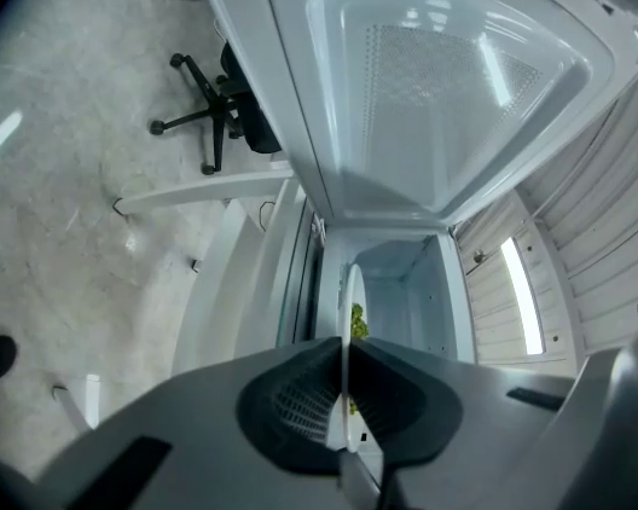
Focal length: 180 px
* **pixel 451,273 distance from lens:** 23.5 cm
* **distance pixel 370,115 to pixel 451,273:** 24.7 cm
* **pixel 445,128–pixel 256,116 distance:** 74.0 cm
* **pixel 496,172 depth:** 11.3 cm
* **pixel 445,128 z distance from camera:** 9.9 cm
* **which nearer pixel 256,116 or pixel 278,121:** Pixel 278,121
* **pixel 325,251 observed depth:** 28.4 cm
* **pixel 370,115 camera distance:** 10.4 cm
